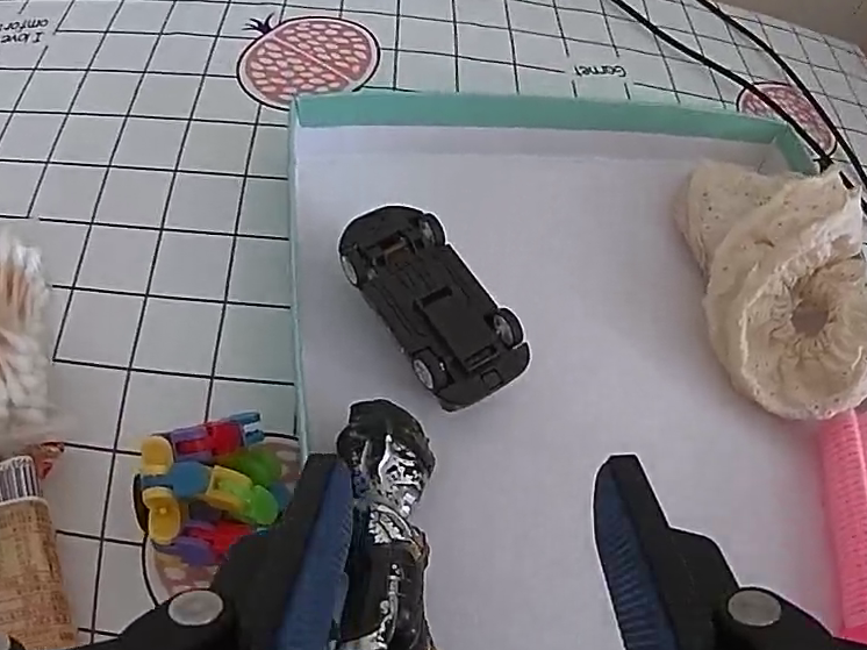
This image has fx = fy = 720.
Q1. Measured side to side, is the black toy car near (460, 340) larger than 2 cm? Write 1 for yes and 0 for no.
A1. 1

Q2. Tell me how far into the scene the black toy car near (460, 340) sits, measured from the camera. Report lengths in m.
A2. 0.215 m

